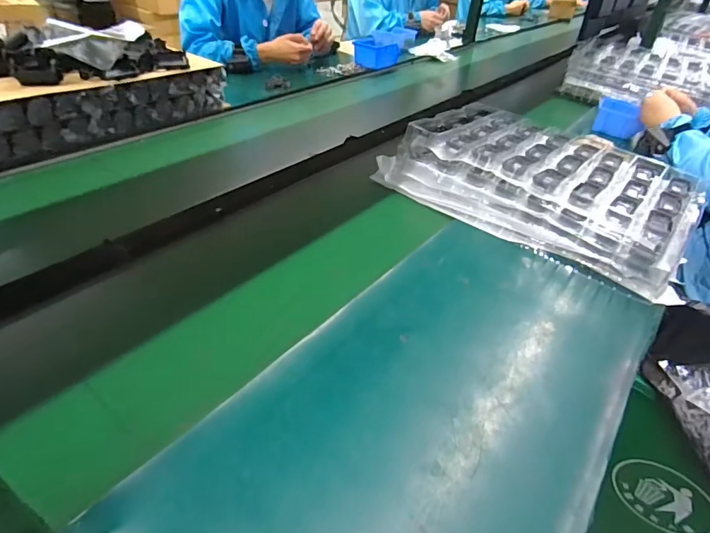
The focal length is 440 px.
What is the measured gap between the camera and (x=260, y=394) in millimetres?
472

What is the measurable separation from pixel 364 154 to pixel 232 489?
75.0cm

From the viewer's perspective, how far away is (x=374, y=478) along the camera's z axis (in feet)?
1.357

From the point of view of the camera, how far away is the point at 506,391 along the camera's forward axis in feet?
1.641

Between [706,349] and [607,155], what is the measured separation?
0.465 m

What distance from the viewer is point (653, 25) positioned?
130.4 centimetres

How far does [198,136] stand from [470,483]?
896mm

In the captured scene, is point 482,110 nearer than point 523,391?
No

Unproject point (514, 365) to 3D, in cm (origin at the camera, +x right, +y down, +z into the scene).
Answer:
(20.1, 12.4, 53.2)

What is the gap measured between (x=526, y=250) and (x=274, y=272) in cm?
40.9

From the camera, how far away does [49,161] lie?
81.8cm

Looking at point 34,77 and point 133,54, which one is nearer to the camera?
point 34,77

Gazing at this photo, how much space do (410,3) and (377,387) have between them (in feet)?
6.136

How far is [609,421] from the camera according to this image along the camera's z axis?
0.457 metres

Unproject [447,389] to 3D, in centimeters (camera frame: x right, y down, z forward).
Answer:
(10.8, 14.2, 49.5)

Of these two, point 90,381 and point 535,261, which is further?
point 535,261

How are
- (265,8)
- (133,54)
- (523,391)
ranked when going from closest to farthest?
(523,391) → (133,54) → (265,8)

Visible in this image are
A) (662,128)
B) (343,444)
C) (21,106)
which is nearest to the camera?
(343,444)

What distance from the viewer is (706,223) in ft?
3.319

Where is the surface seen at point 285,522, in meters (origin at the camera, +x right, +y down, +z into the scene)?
(-0.058, 0.219, 0.380)

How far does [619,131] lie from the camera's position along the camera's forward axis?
1.106m

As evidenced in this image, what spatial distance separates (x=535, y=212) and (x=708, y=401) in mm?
575

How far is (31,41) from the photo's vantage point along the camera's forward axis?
2.780 ft
